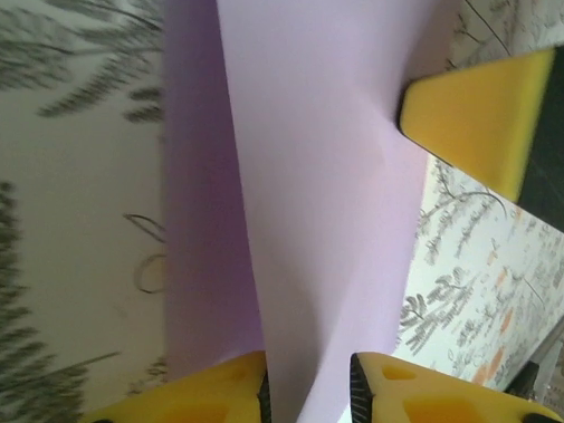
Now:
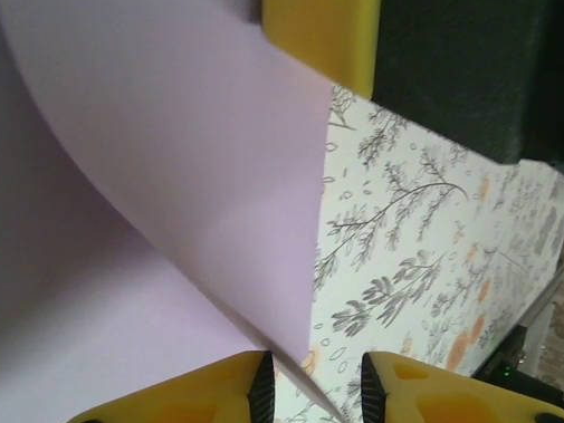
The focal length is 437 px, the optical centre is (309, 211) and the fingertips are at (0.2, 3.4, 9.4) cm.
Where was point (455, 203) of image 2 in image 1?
[494, 218]
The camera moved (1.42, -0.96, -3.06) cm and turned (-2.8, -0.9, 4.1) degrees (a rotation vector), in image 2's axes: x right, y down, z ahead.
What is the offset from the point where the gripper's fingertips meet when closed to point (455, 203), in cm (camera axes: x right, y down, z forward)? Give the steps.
In image 1: (494, 218)
Lens distortion: small
Without the rotation = (494, 218) rotated by (2.8, 0.9, -4.1) degrees = (502, 183)
Shift in x = 502 - 455 = 47 px
Pixels from centre = 502 - 309 = 193 px
Depth = (focal length × move right - pixels from centre × move ahead) / shift = (437 × 1.42 - 193 × (-3.06)) / 47 = (620.54 - (-590.58)) / 47 = 1211.12 / 47 = 25.8 cm
Right of the camera = (x - centre x) × depth / focal length = (455 - 309) × 25.8 / 437 = 8.6 cm
Down from the camera = (y - centre y) × depth / focal length = (203 - 211) × 25.8 / 437 = -0.5 cm
From the fingertips = (right, down, depth) - fingertips = (8.6, -0.5, 25.8) - (0.2, 3.4, 9.4) = (8.4, -3.9, 16.4) cm
Between the fingers? no
